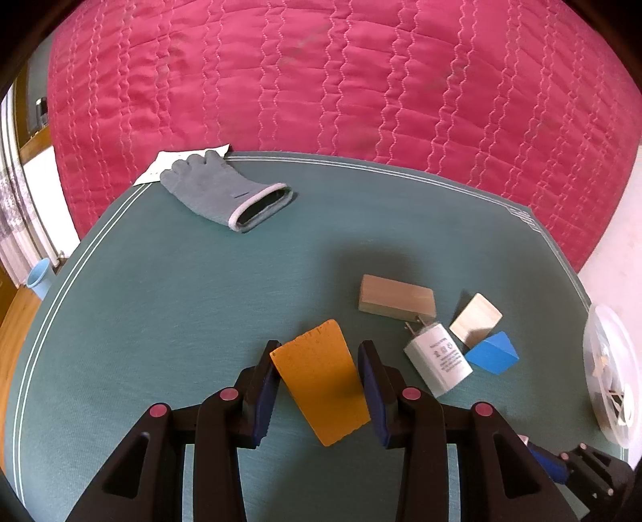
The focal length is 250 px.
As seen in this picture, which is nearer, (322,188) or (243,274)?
(243,274)

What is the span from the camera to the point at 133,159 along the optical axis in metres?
0.35

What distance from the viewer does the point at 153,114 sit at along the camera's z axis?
29.5 centimetres

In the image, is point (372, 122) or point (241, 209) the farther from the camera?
point (372, 122)

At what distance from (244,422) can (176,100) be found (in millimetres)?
480

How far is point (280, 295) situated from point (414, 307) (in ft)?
0.33

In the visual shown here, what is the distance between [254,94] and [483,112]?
1.305ft

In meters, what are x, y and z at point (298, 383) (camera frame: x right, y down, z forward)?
(-0.010, 0.041, 0.094)

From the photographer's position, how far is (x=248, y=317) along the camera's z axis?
0.563 ft

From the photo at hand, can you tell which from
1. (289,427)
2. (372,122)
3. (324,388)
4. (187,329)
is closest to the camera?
(324,388)

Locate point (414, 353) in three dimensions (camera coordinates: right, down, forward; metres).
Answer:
(0.061, 0.047, 0.152)

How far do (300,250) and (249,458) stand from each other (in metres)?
0.17

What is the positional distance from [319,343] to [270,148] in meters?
0.39

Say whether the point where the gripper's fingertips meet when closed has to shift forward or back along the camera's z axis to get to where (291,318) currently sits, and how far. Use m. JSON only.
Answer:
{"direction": "forward", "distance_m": 0.045}

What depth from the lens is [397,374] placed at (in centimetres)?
9.3

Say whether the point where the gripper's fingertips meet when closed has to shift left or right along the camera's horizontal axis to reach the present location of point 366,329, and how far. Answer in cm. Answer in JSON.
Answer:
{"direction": "right", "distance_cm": 3.3}

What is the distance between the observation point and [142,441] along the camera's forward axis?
4.9 cm

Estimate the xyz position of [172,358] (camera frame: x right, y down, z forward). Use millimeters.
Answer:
(-103, 52, 142)

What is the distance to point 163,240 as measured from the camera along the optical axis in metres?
0.21

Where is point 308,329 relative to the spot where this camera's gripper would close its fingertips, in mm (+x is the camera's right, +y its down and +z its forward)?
(-9, -2, 41)

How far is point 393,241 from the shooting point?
0.25 m

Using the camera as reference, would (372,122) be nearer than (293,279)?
No

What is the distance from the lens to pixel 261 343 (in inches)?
6.30

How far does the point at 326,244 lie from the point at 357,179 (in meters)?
0.16

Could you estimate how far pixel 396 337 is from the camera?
174 mm

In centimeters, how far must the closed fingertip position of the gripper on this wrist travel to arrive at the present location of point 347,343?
4.1

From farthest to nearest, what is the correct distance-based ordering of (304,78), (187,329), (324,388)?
1. (304,78)
2. (187,329)
3. (324,388)
